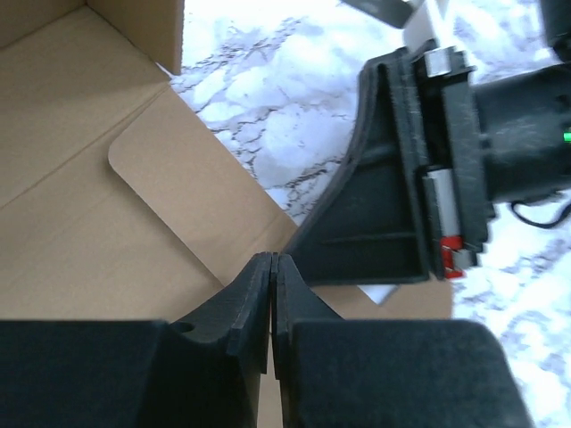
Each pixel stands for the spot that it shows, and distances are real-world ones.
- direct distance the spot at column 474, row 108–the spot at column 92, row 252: 0.182 meters
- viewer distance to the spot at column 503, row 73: 0.318 meters
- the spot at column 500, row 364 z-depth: 0.031 meters
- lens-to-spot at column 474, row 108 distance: 0.131 meters
